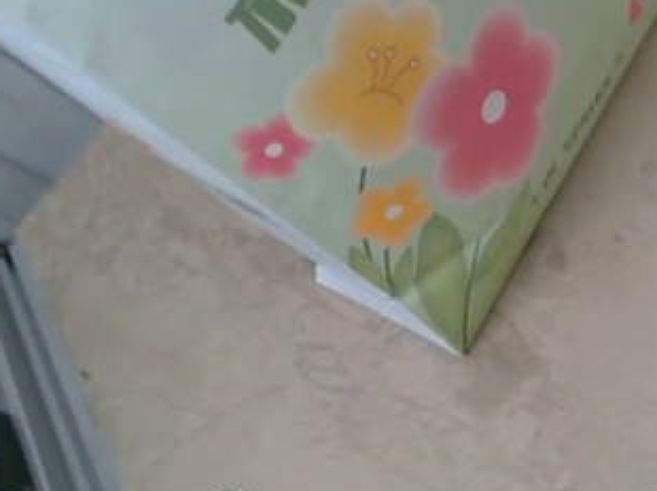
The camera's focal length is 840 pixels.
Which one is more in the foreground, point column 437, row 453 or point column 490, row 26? That would be point column 490, row 26.
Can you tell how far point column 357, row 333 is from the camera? It's about 41.5 centimeters away.
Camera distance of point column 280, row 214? Point column 280, row 214 sits about 28.5 centimeters away.
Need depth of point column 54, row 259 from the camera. Estimated at 63.2 centimeters.
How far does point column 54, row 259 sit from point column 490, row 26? Estimated: 43.9 centimeters.
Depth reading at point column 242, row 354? Point column 242, row 354 sits about 46.1 centimeters away.
